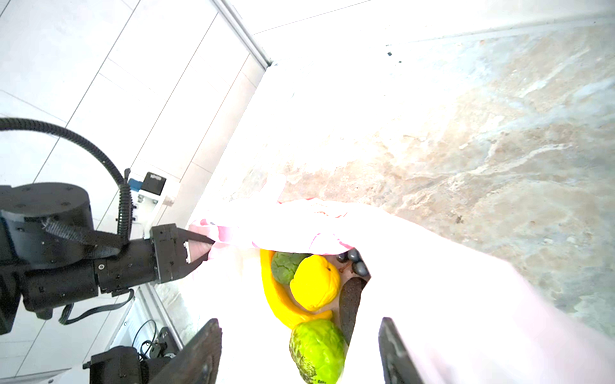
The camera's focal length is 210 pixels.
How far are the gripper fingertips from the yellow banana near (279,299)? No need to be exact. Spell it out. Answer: nine inches
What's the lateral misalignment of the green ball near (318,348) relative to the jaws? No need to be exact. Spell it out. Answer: right by one inch
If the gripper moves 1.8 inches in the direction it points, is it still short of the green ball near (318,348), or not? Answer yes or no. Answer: yes
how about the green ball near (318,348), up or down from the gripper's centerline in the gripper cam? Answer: down
